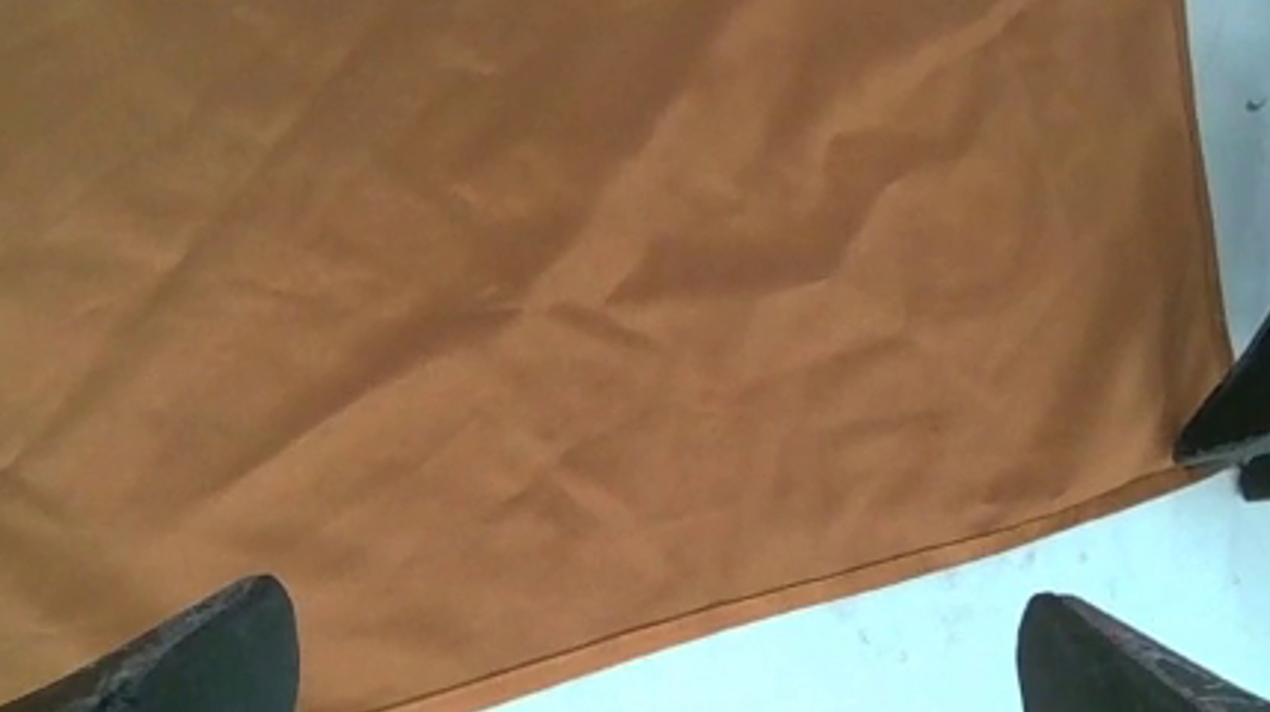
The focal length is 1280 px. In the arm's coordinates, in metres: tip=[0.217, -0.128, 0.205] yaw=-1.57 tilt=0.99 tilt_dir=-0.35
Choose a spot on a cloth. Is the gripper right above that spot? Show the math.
Cloth: at (440, 182)
Spot straight below the gripper: (301, 555)
Gap right in the image: about 0.037 m
Gap up in the image: about 0.099 m
Image right, in the arm's axes = (cos(yaw), sin(yaw)) = (cos(-1.57), sin(-1.57)) = (0.001, -1.000)
Image up, in the arm's axes = (-sin(yaw), cos(yaw)) = (1.000, 0.001)
Move = gap right * image right + gap up * image up = 0.037 * (0.001, -1.000) + 0.099 * (1.000, 0.001) = (0.099, -0.037) m
New position = tip + move = (0.217, -0.128) + (0.099, -0.037) = (0.316, -0.165) m
Distance to move = sqrt(0.099^2 + (-0.037)^2) = 0.106 m
Lined up (within 0.02 m)? 0.106 >= 0.02, so no
